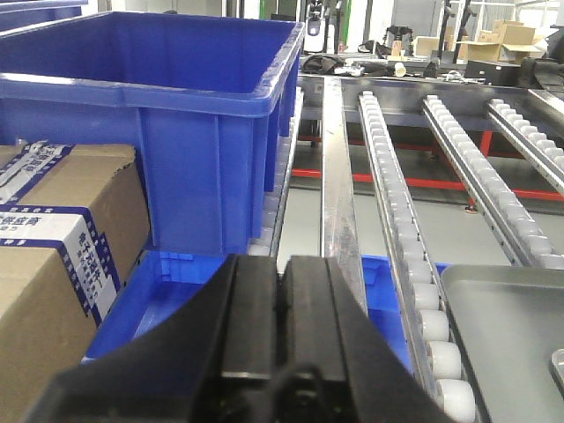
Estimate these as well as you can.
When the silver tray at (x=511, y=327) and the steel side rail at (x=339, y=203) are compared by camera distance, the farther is the steel side rail.
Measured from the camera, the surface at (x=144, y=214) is 15.7 inches away.
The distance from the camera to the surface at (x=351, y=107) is 39.8 inches.
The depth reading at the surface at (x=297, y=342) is 3.2 inches.
